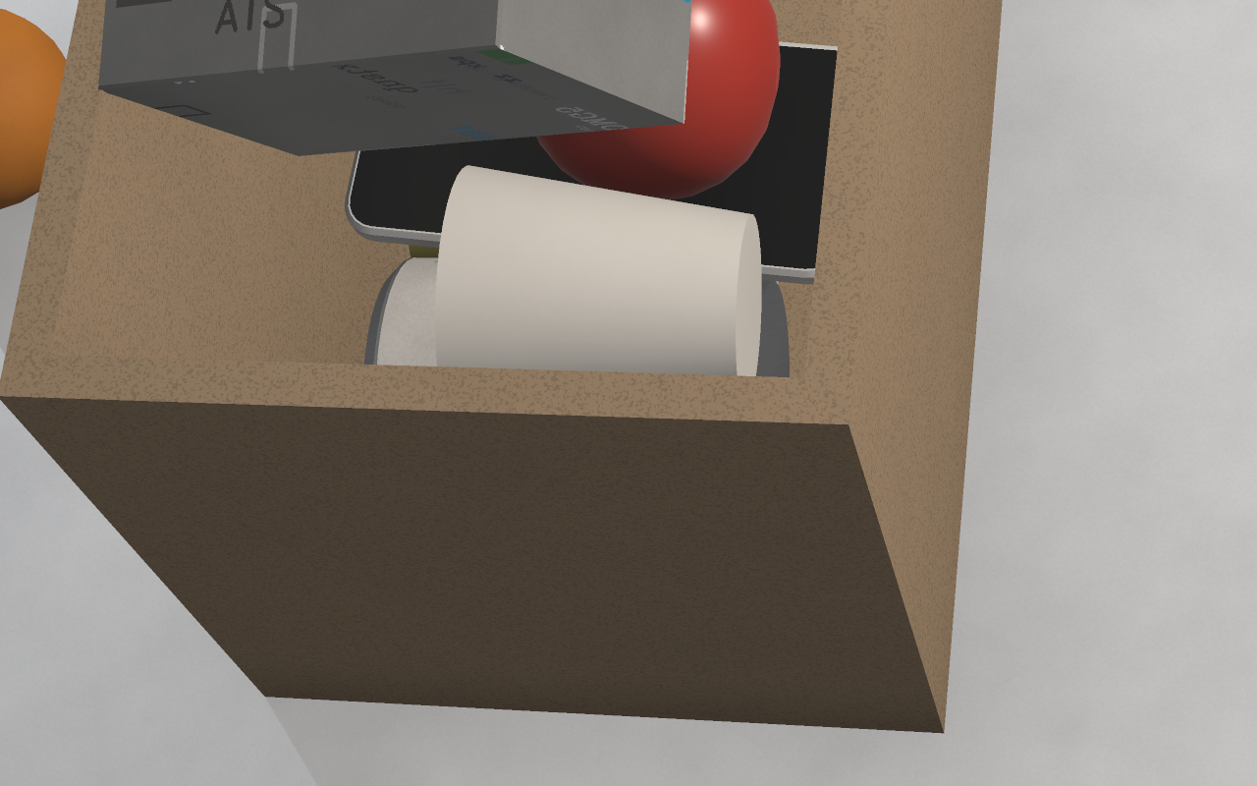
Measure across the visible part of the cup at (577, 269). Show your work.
Real size ≈ 8.9 cm
Opposite edges: (437, 265), (761, 275)
Size in the image = √((761 - 437)² + (275 - 265)²) = 324 px
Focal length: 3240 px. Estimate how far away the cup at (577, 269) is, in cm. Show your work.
Depth = focal length × real size / size in the image = 3240 × 8.9 / 324 = 89.0 cm
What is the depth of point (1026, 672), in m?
0.912
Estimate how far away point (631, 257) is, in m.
0.829
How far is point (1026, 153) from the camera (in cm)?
97.7
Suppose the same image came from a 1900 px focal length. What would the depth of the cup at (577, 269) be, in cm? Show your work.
Depth = focal length × real size / size in the image = 1900 × 8.9 / 324 = 52.2 cm
